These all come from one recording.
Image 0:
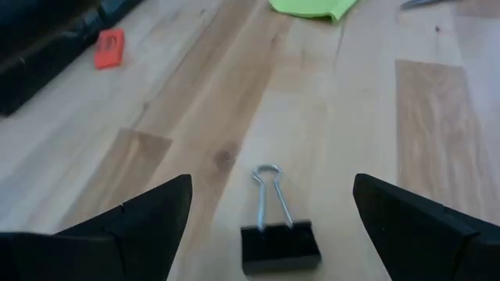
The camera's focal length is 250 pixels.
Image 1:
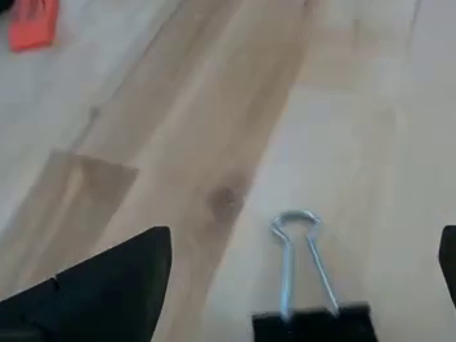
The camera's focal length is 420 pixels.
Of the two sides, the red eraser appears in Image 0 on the left.
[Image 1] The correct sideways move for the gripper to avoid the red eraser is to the right.
